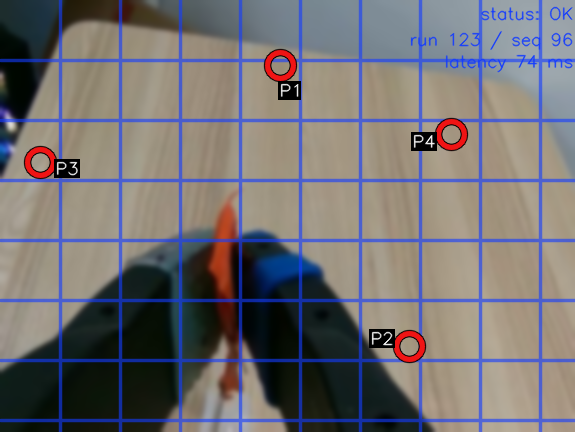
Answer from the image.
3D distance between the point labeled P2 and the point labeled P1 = 15 inches
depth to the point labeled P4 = 25 inches
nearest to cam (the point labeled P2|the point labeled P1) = The point labeled P2
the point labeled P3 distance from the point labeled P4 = 18 inches
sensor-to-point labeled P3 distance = 20 inches
